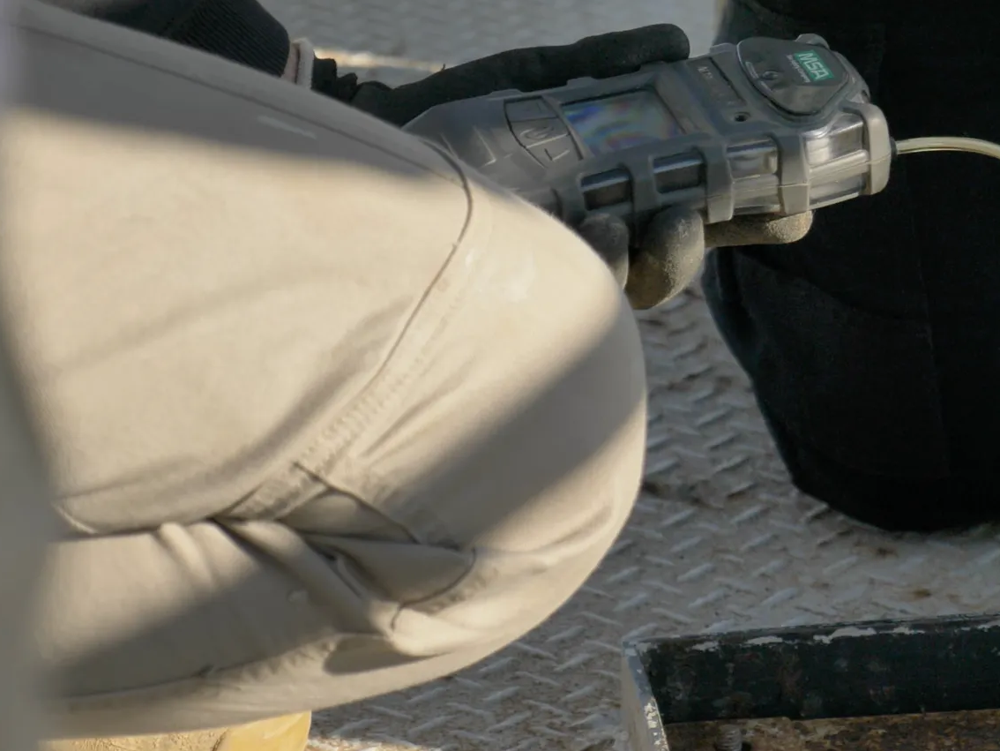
Q: The black work glove at [557, 66]: more than 2600 mm from the lens or not? Write 1 for yes and 0 for no.
A: 0
Q: Measure the straight-line distance from the black work glove at [557, 66] to the spot at [378, 304]. No need to be exact.
A: 275 mm
Q: Taking depth into account, what's the distance between the spot at [520, 375] and the spot at [457, 428]? No need to be exact.
A: 29 mm
Q: what is distance of the spot at [573, 536] to the camera
No need to be exact.
A: 1179 mm
Q: In this picture, how far from the camera is the spot at [457, 428]? No need to be exact.
A: 1134 mm
Q: Tell me the distance from the camera to the spot at [378, 304]. No need to be exact.
A: 1110 mm
